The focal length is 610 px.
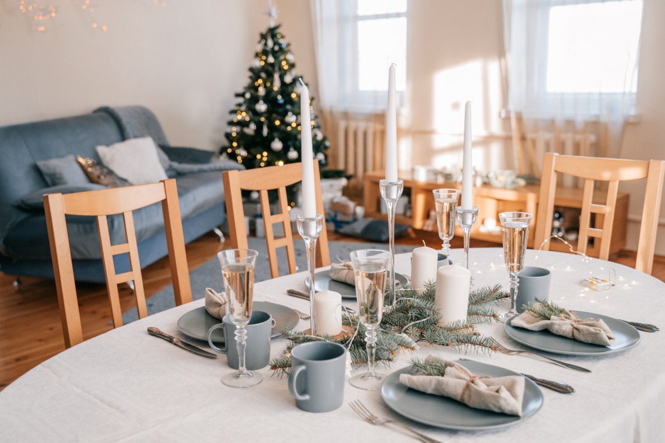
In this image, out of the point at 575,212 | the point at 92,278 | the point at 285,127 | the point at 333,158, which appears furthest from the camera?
the point at 333,158

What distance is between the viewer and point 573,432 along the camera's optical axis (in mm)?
814

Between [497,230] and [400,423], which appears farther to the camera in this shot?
[497,230]

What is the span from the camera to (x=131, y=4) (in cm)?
456

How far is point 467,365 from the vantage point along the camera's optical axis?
3.25ft

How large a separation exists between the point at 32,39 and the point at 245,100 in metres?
1.53

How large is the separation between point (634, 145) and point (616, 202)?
0.42 meters

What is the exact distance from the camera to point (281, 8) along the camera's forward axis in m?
5.67

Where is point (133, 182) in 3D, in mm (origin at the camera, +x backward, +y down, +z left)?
(-3818, -243, 1251)

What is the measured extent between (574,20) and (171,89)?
10.1ft

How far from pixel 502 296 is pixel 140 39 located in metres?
4.12

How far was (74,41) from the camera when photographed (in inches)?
165

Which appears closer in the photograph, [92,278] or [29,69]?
[92,278]

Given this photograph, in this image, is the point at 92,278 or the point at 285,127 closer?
the point at 92,278

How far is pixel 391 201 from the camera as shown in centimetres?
119

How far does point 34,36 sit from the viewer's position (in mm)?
3959

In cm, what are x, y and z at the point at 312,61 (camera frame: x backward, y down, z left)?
(-557, -146, 18)

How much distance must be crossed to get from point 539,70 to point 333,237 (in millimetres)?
1869

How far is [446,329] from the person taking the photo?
110 centimetres

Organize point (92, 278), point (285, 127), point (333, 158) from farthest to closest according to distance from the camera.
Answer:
point (333, 158), point (285, 127), point (92, 278)

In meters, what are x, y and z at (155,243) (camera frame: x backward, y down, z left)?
(-3.46, 0.12, 1.01)

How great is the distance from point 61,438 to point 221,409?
0.22m

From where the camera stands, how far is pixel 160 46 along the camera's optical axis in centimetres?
484
